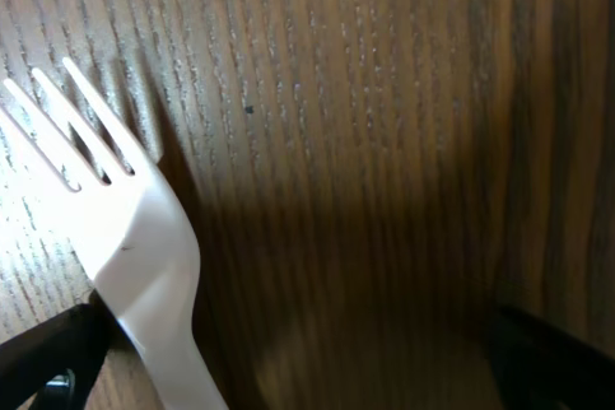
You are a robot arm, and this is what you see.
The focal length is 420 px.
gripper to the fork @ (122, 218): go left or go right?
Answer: Looks like left.
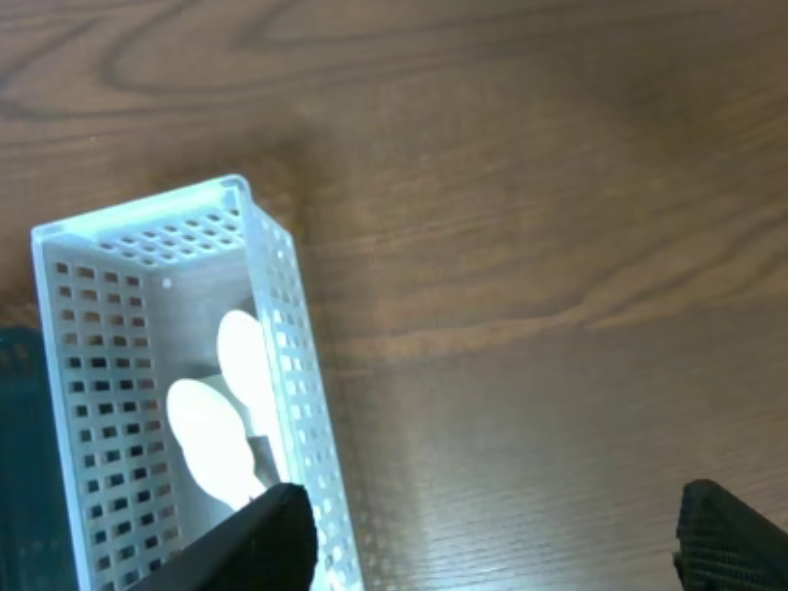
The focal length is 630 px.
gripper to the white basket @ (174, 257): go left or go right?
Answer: Looks like left.
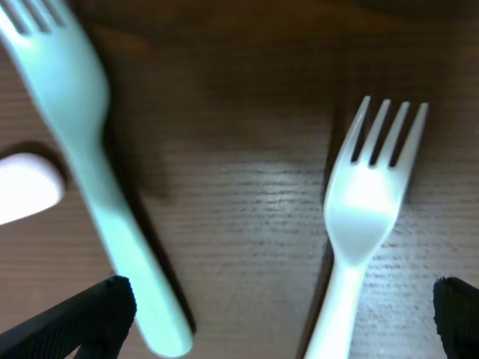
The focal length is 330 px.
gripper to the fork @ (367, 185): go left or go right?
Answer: Looks like right.
